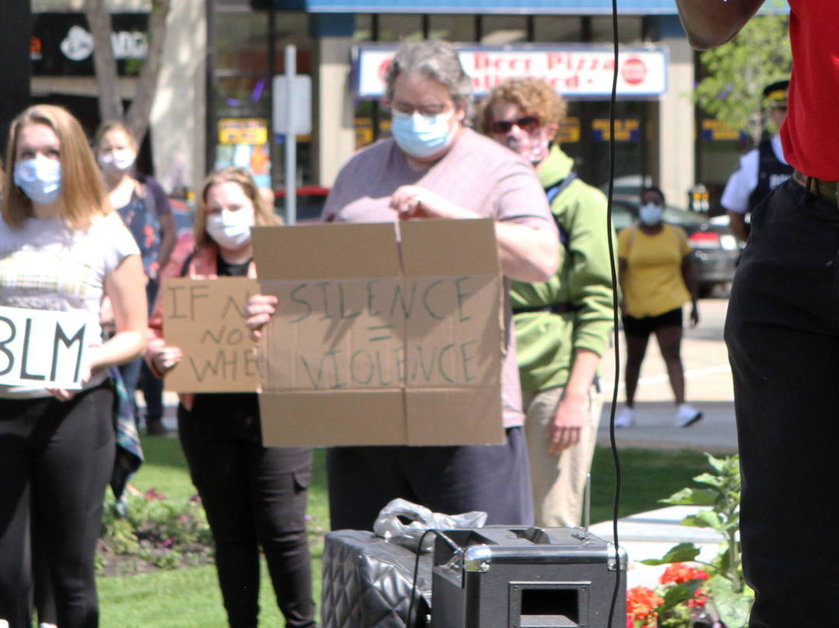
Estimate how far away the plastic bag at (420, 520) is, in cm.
825.4
